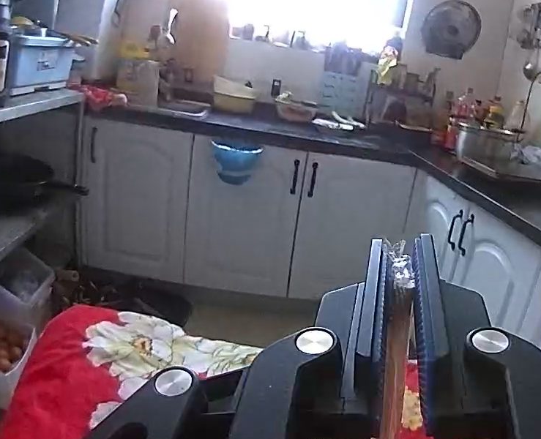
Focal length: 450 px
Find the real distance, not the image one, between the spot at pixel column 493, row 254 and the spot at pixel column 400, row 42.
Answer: ~1.33 m
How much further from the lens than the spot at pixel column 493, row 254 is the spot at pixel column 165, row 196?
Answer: ~0.59 m
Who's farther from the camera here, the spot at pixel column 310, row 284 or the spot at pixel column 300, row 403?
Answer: the spot at pixel column 310, row 284
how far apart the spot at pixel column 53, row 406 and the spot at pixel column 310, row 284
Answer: ~1.39 m
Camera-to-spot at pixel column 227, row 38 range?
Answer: ~1.98 m
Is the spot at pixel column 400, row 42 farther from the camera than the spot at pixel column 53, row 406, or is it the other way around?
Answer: the spot at pixel column 400, row 42
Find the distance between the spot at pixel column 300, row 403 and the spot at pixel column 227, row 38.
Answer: ~2.10 m
